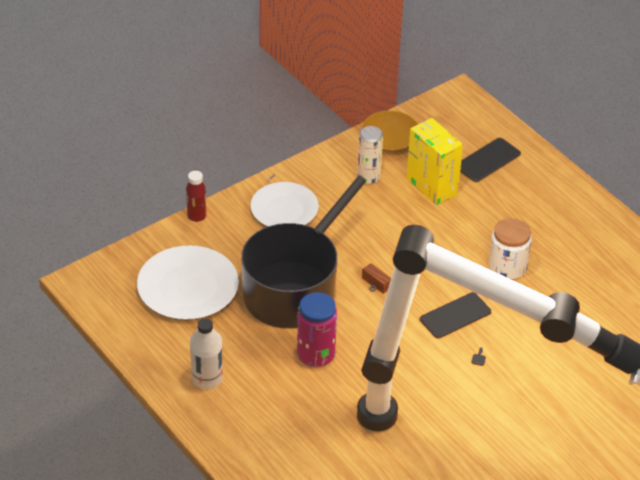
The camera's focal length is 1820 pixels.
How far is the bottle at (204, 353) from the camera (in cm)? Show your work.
Real size ≈ 6.1 cm
Edges: (190, 354), (221, 353)
Apparent size = √((221 - 190)² + (354 - 353)²) = 31 px
Distance = focal length × real size / apparent size = 1820 × 6.1 / 31 = 358.1 cm
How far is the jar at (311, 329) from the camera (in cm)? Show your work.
Real size ≈ 7.6 cm
Edges: (297, 329), (335, 329)
Apparent size = 335 - 297 = 38 px
Distance = focal length × real size / apparent size = 1820 × 7.6 / 38 = 364.0 cm
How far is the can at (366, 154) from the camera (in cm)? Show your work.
Real size ≈ 5.3 cm
Edges: (358, 154), (381, 155)
Apparent size = √((381 - 358)² + (155 - 154)²) = 23 px
Distance = focal length × real size / apparent size = 1820 × 5.3 / 23 = 419.4 cm
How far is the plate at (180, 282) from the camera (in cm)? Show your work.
Real size ≈ 21.1 cm
Edges: (137, 282), (237, 282)
Apparent size = 237 - 137 = 100 px
Distance = focal length × real size / apparent size = 1820 × 21.1 / 100 = 384.0 cm
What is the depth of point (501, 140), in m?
4.199
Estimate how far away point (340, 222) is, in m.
4.008
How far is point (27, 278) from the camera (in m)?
5.147
